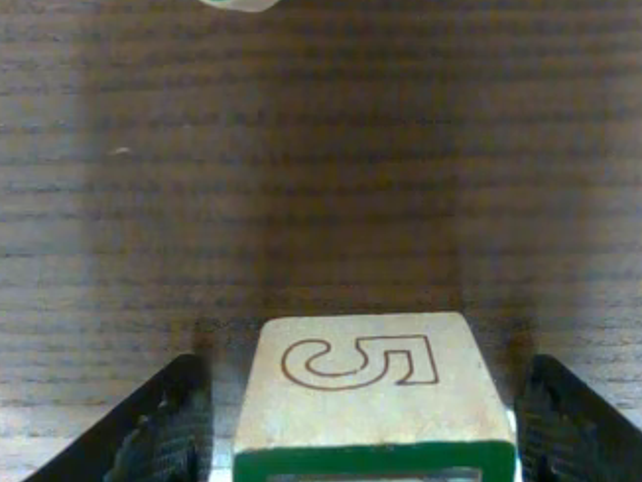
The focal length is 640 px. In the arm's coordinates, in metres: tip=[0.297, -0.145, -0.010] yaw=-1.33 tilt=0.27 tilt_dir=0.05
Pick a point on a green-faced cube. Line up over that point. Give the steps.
Green-faced cube: pixel (373, 439)
Going straight down, the gripper lands at: (350, 385)
Error right in the image ≈ 0.001 m
Error up in the image ≈ 0.010 m (measured parallel to the ground, though from here the point appears below the landing spot)
Image right, in the arm's axes = (cos(yaw), sin(yaw)) = (cos(-1.33), sin(-1.33)) = (0.238, -0.971)
Image up, in the arm's axes = (-sin(yaw), cos(yaw)) = (0.971, 0.238)
Move = error right · image right + error up · image up = 0.001 · (0.238, -0.971) + 0.010 · (0.971, 0.238) = (0.010, 0.001) m
Target = tip + move = (0.297, -0.145) + (0.010, 0.001) = (0.307, -0.144) m
Length of the move = √(0.010² + 0.001²) = 0.010 m
Lined up before moving (within 0.02 m)? 0.010 < 0.02, so yes
